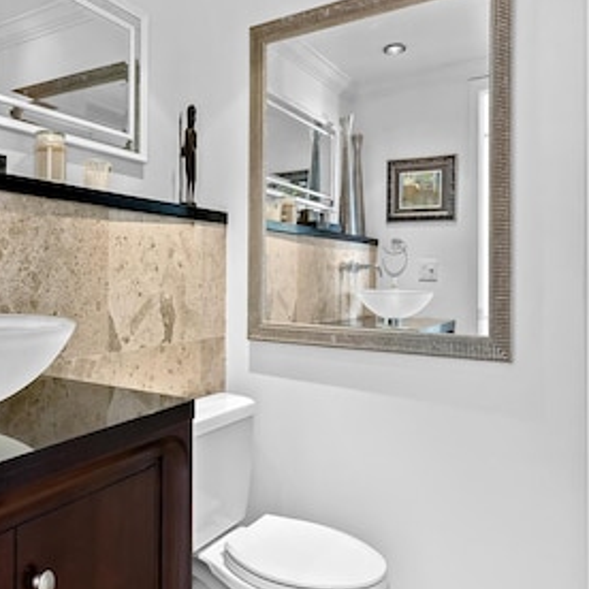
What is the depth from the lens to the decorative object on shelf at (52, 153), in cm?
153.1
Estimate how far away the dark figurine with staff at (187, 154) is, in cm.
202.5
